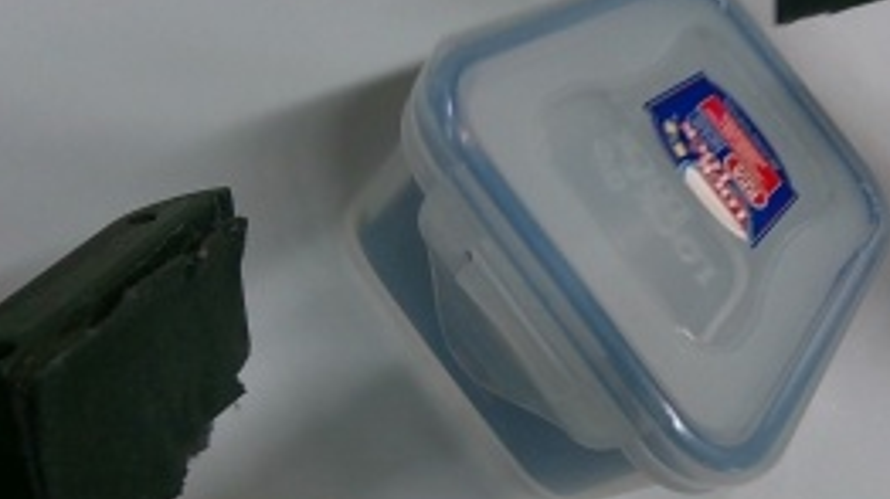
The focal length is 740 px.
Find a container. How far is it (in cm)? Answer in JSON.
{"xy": [623, 239], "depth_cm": 13.0}
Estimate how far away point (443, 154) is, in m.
0.12
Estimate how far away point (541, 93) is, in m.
0.14
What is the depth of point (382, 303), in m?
0.15
